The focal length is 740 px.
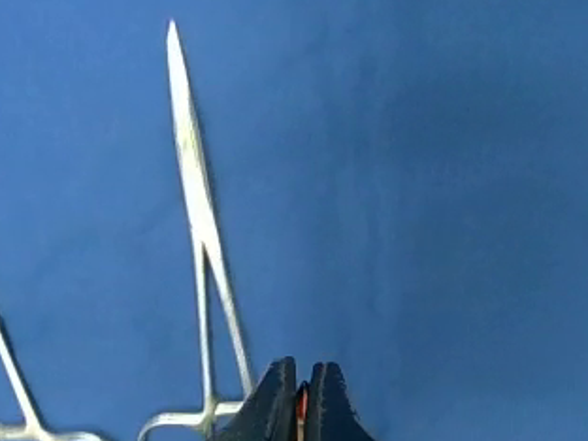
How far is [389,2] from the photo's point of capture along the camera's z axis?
0.682ft

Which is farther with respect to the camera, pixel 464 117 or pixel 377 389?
pixel 377 389

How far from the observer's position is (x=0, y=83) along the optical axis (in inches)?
8.85

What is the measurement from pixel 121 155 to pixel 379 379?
0.110m

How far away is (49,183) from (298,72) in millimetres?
84

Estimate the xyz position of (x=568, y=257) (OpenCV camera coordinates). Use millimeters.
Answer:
(86, 12, 227)

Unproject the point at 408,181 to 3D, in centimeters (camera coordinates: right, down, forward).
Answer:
(3.5, -1.1, 22.4)

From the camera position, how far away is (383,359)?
0.244m

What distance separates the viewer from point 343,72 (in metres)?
0.215

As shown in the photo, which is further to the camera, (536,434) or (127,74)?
(536,434)

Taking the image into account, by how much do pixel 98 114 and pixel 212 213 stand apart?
0.144ft

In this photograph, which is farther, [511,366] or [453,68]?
[511,366]

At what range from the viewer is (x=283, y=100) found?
21.9 cm

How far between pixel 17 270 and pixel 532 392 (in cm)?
17.5

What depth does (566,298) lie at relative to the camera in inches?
9.11

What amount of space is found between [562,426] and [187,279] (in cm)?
13.8

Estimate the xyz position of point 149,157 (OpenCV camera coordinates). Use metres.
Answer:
(-0.043, -0.018, 0.228)

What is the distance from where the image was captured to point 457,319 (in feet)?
0.777

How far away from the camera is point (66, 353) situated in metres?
0.253

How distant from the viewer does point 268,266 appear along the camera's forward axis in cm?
23.6

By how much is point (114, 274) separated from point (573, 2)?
15.9 cm
